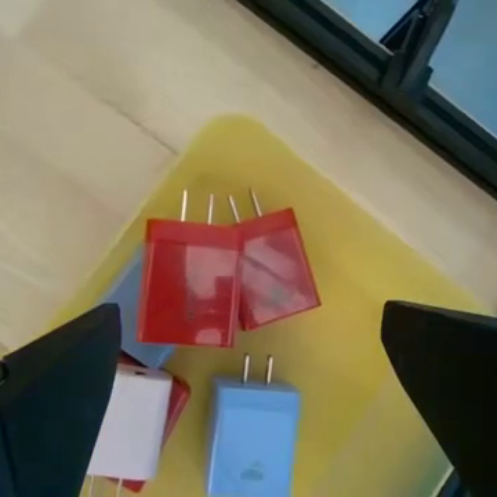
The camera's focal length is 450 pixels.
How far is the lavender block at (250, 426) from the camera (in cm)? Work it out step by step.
True size ≈ 4.5 cm
Opposite edges: (211, 424), (297, 429)
Apparent size = √((297 - 211)² + (429 - 424)²) = 86 px
Distance from the camera = focal length × true size / apparent size = 450 × 4.5 / 86 = 23.5 cm
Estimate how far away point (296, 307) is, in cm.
23.4
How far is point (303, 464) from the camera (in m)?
0.260
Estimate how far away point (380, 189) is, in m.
0.277
